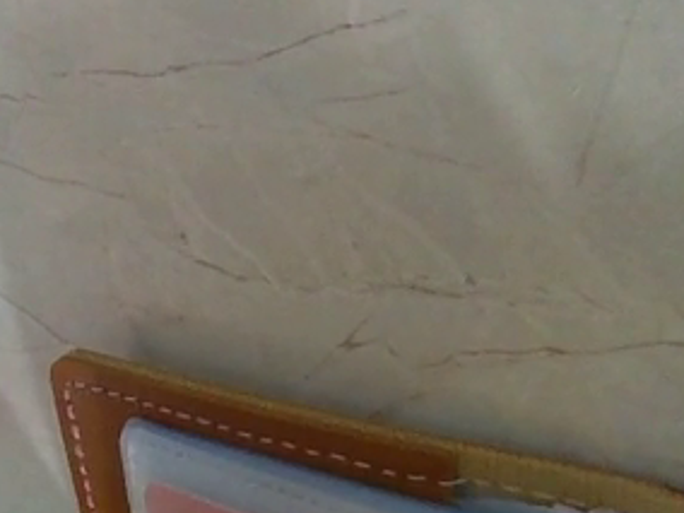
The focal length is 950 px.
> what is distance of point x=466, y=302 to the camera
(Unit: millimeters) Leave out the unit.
95
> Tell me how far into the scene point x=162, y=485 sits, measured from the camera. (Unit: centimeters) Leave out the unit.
11.3
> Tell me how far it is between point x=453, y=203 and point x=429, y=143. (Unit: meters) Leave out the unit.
0.006
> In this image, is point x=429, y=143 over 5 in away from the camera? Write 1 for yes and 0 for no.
0
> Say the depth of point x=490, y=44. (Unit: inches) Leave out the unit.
3.4
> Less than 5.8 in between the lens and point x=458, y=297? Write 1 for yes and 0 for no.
1
